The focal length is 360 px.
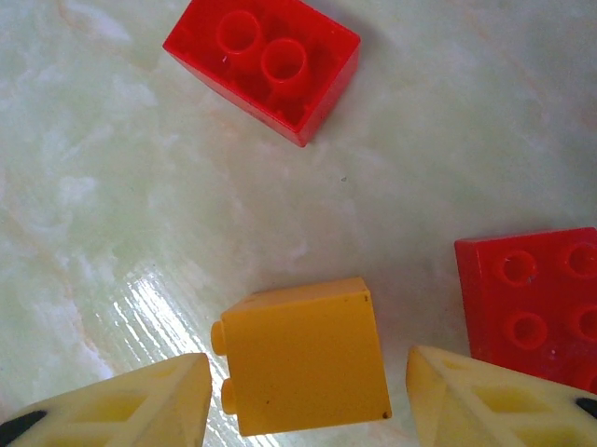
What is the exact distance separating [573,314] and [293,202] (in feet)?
0.276

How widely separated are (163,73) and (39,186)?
6.2 centimetres

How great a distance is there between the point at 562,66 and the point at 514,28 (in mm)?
19

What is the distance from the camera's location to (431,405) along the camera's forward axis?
0.253 ft

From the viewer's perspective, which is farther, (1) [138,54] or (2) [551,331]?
(1) [138,54]

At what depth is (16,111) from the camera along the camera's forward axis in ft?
0.439

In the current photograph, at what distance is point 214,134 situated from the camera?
126mm

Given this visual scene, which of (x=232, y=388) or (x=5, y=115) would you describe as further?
(x=5, y=115)

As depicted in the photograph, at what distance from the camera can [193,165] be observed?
0.126 metres

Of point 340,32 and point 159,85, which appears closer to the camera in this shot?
point 340,32

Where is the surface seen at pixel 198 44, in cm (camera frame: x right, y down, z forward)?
(-3.0, -5.2, 10.4)

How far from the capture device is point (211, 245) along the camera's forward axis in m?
0.125

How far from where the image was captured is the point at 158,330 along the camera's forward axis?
0.126 m

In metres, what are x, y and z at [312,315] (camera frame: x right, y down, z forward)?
(0.003, 0.023, 0.091)

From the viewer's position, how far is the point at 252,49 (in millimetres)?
102

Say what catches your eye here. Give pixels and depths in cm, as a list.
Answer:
- small red brick (266, 65): 10.2 cm
- orange brick (303, 354): 9.0 cm
- table (112, 186): 12.9 cm
- larger red brick (532, 303): 9.4 cm

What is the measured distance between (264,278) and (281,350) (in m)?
0.035

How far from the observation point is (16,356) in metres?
0.131
